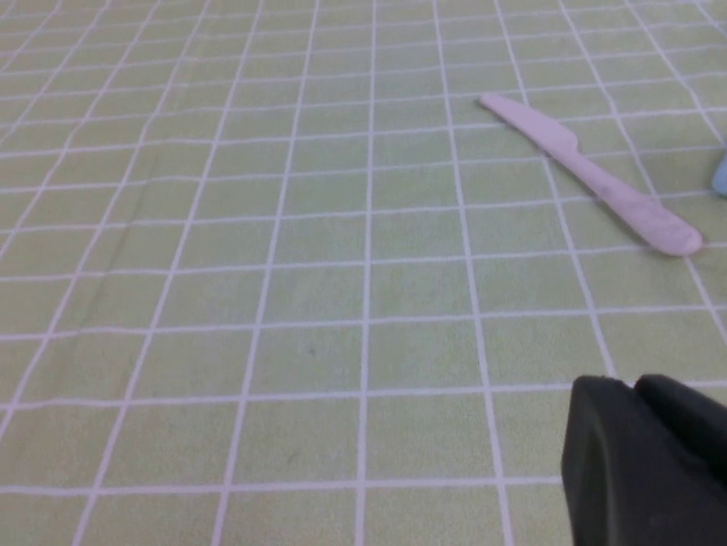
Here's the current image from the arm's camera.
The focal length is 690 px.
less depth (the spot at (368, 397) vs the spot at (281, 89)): spot at (368, 397)
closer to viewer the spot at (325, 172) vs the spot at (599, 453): spot at (599, 453)
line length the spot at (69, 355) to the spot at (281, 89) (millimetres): 245
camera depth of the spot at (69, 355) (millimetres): 302
